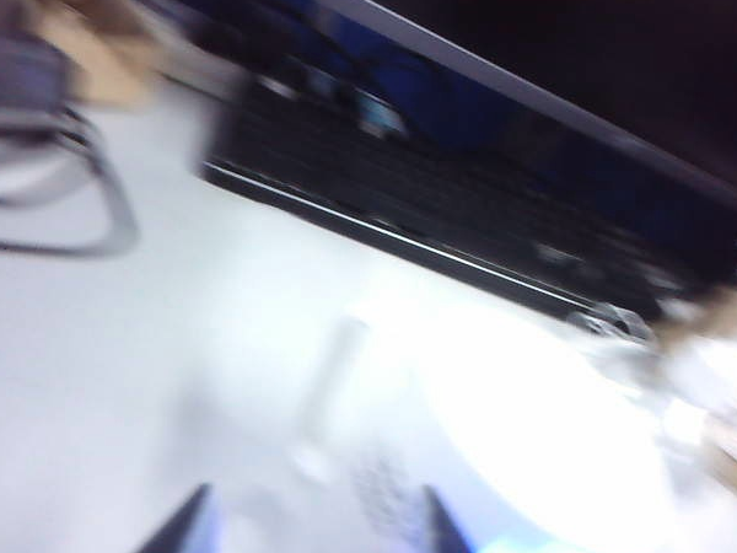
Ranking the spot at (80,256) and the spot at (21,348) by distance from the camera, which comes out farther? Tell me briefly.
That's the spot at (80,256).
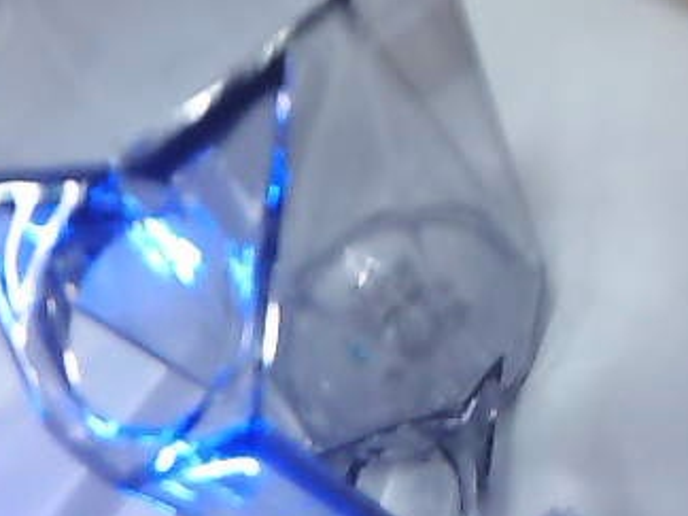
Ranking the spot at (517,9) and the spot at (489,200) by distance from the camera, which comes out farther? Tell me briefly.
That's the spot at (517,9).
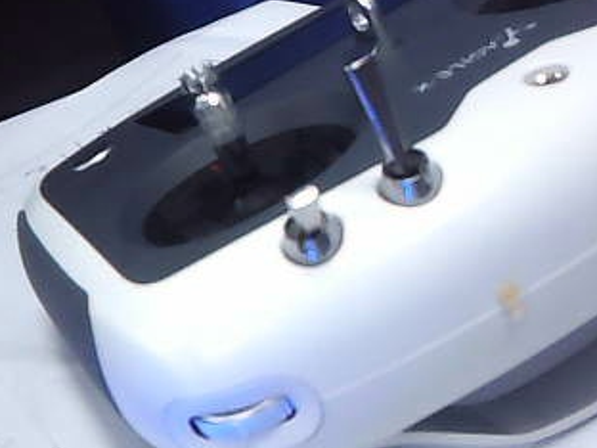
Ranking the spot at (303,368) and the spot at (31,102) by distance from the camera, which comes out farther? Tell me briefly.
That's the spot at (31,102).
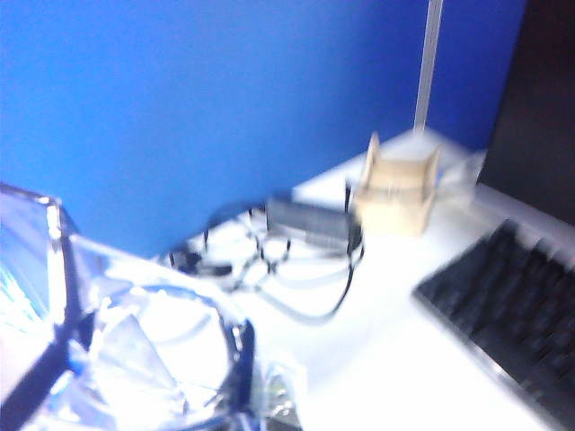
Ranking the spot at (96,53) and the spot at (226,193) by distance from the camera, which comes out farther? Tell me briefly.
That's the spot at (226,193).
